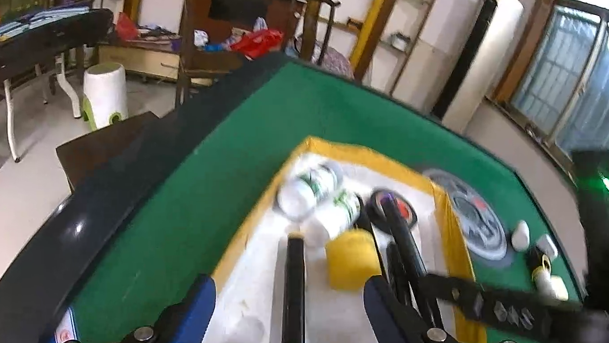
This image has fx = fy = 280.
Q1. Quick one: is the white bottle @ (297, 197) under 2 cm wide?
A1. No

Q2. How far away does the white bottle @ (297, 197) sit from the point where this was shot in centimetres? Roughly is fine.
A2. Roughly 23 cm.

